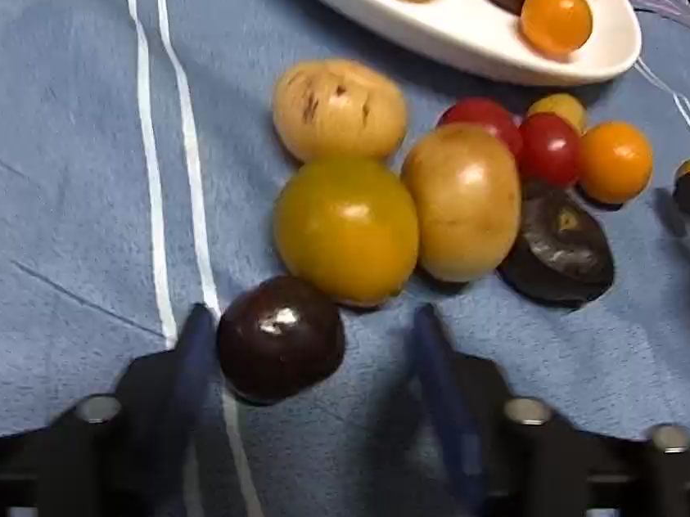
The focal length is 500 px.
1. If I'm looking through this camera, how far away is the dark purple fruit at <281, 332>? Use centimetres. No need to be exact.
That's 11 cm.
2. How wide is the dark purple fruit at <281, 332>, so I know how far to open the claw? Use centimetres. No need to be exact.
Somewhere near 3 cm.
